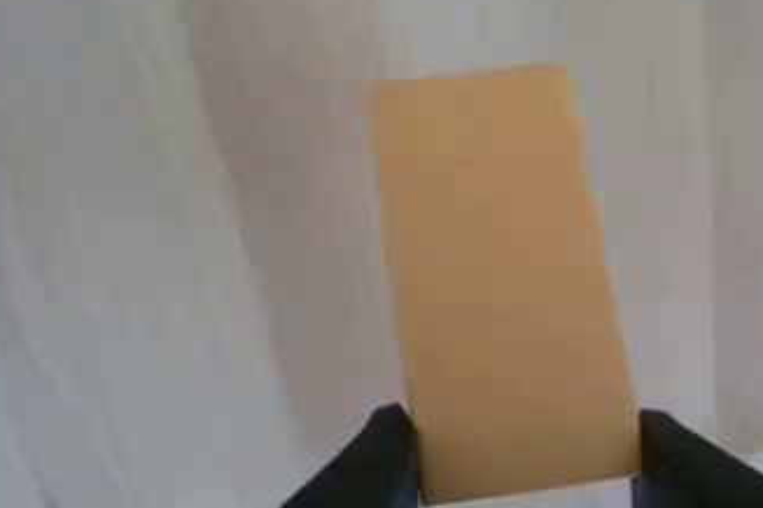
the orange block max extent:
6 cm.
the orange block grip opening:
3 cm.
